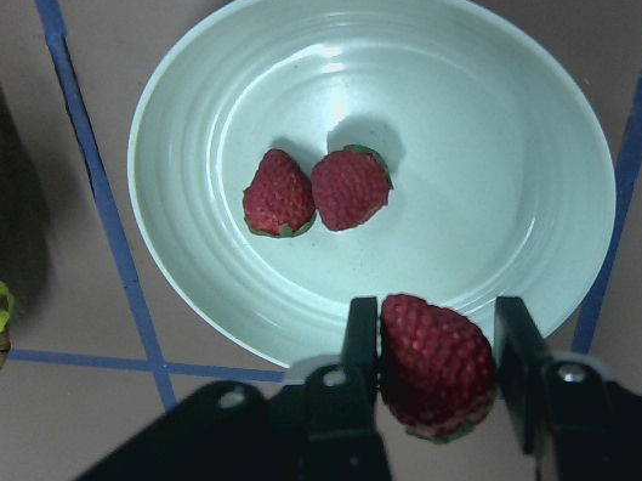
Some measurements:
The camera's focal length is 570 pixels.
Q1. What's the approach-axis offset to the pale mint plate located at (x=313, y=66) from the fingertips in centimeters? Just the number.
A1. 7.1

Q2. I need the distance from the fingertips to the strawberry located at (x=438, y=372). In centimeters, please. Just the number.
A2. 3.1

Q3. Should the TCP slide left or right to align with the pale mint plate?
A3. left

